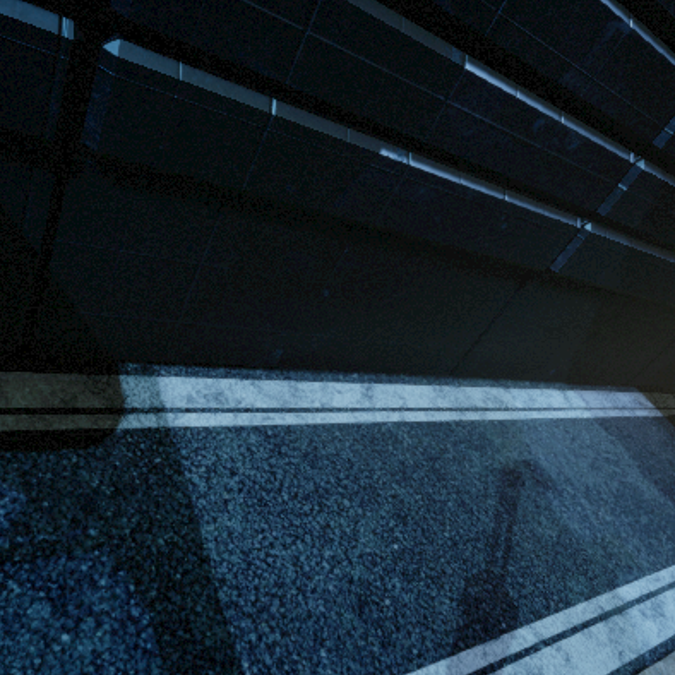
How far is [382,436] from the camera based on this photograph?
697 cm

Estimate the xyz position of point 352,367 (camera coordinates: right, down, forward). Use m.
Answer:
(0.21, 0.43, 7.57)

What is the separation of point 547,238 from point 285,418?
13.1 feet

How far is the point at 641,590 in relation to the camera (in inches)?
277

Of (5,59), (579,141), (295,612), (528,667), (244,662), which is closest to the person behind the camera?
(5,59)

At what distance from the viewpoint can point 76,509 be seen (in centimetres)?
438

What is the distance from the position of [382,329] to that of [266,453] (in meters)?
2.40

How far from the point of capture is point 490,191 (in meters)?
6.04

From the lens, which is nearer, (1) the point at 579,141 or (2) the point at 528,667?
(2) the point at 528,667

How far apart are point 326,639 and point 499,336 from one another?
5.51 metres

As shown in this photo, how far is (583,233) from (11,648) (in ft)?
24.4

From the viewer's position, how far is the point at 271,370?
6925 mm

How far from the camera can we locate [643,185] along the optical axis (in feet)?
23.2

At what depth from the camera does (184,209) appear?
4.89m

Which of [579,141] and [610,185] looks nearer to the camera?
[579,141]

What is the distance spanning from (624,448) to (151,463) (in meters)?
8.67

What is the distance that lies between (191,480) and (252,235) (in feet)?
7.92

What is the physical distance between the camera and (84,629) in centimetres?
375

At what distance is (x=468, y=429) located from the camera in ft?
26.4

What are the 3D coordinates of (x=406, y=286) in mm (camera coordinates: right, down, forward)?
(867, -611, 6863)

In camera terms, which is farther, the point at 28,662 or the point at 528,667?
the point at 528,667

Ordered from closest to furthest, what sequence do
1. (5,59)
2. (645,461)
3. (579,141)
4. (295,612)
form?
1. (5,59)
2. (295,612)
3. (579,141)
4. (645,461)

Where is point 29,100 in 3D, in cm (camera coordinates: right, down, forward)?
(-201, -154, 365)
